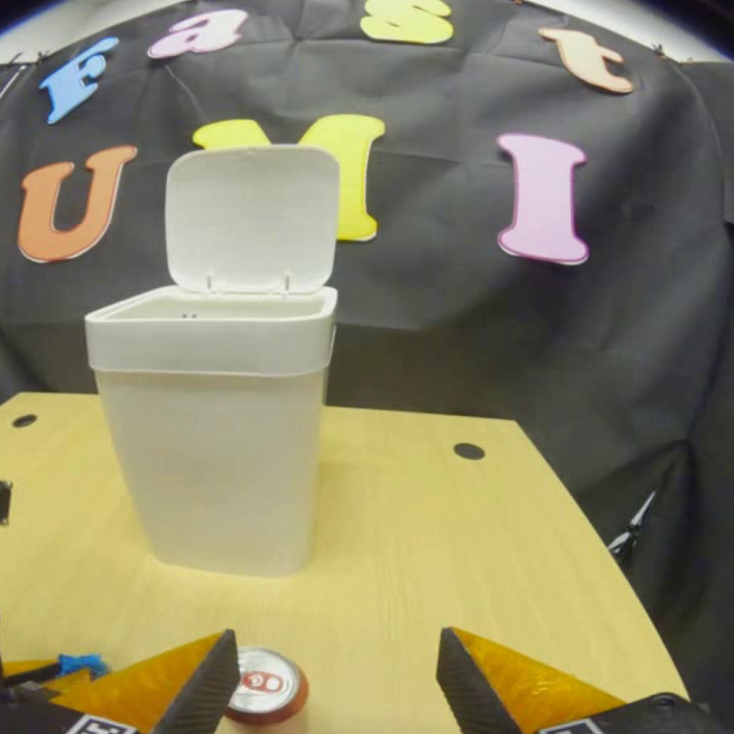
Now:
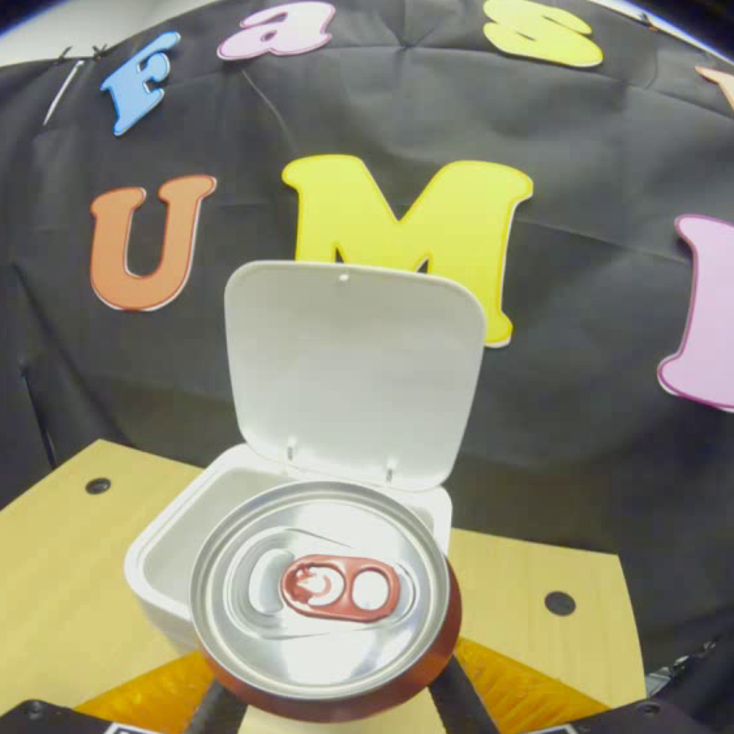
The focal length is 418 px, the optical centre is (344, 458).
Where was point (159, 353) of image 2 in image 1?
[79, 295]
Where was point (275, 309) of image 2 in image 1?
[201, 183]
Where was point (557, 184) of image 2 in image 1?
[404, 124]
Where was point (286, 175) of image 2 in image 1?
[196, 137]
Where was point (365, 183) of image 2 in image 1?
[258, 136]
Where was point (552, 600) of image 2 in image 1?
[460, 448]
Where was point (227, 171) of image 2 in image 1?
[146, 141]
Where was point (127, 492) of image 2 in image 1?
[50, 422]
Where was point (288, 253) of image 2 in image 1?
hidden
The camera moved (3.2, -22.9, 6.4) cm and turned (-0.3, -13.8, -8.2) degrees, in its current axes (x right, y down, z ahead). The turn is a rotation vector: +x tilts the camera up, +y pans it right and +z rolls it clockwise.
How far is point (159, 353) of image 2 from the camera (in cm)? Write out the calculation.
Same point in image 1: (79, 295)
Lens distortion: too large to triangulate
Estimated depth ≈ 69.4 cm
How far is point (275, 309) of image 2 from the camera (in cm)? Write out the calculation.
Same point in image 1: (201, 183)
Lens distortion: too large to triangulate
Estimated depth ≈ 28.0 cm
